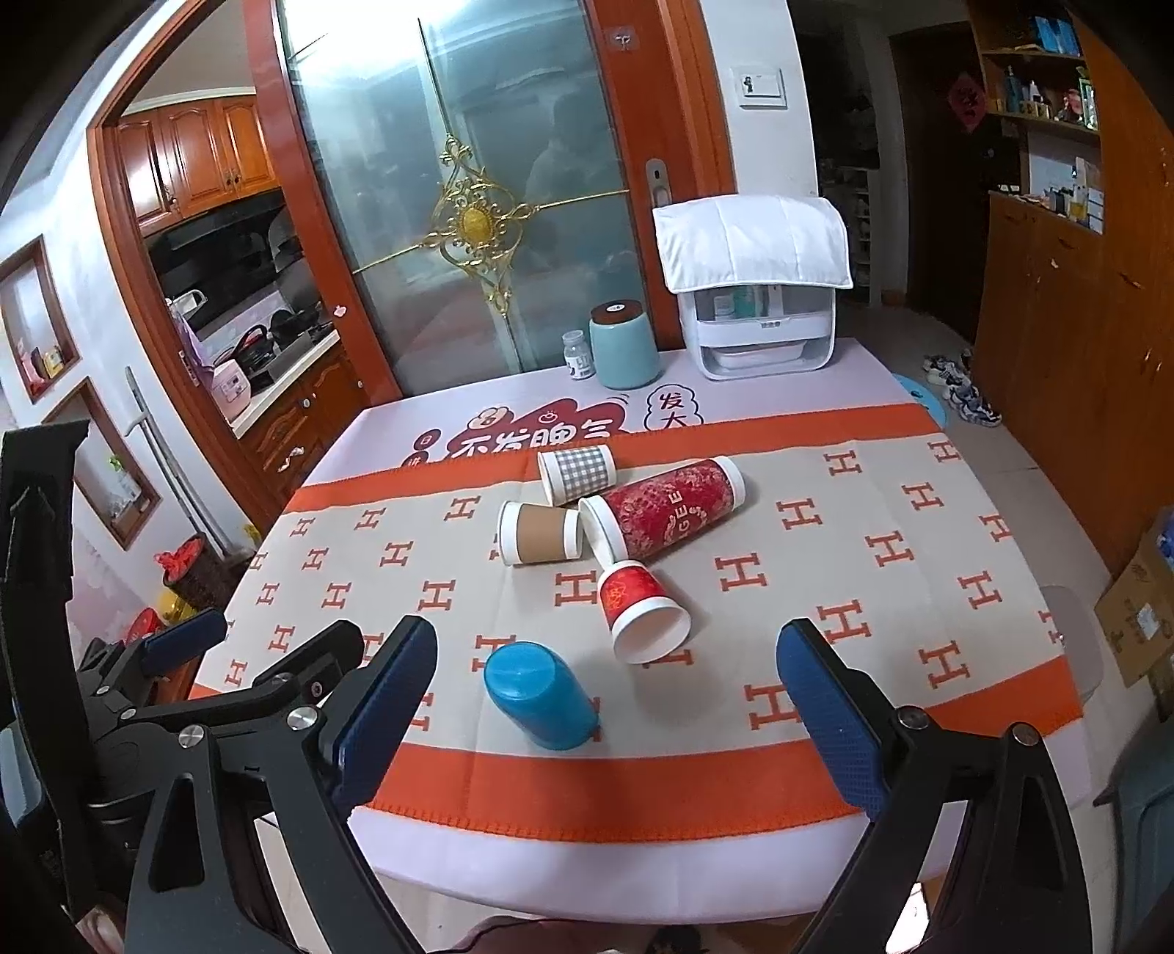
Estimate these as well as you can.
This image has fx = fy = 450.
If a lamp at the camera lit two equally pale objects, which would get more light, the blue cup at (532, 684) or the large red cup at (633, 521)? The blue cup.
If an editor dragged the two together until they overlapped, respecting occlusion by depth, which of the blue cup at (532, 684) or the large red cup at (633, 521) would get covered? The large red cup.
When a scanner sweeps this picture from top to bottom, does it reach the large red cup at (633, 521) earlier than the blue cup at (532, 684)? Yes.
